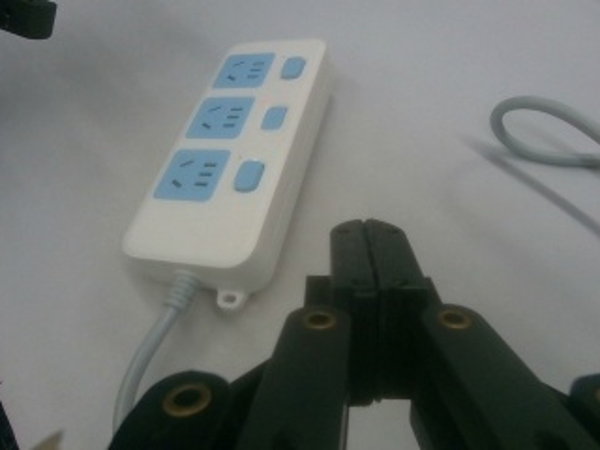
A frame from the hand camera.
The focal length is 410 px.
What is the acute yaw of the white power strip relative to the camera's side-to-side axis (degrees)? 75
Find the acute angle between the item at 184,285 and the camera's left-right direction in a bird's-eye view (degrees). 68
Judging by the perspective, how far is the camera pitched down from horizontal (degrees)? 59
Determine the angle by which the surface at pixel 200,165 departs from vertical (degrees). 81
